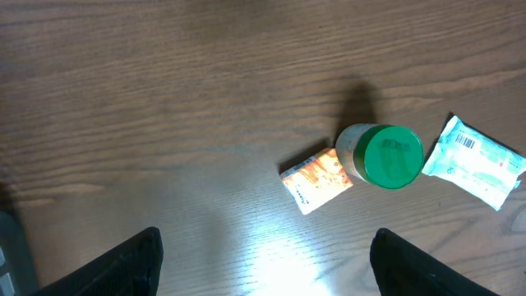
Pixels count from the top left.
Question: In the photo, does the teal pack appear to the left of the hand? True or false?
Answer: False

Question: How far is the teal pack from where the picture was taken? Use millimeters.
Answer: 349 millimetres

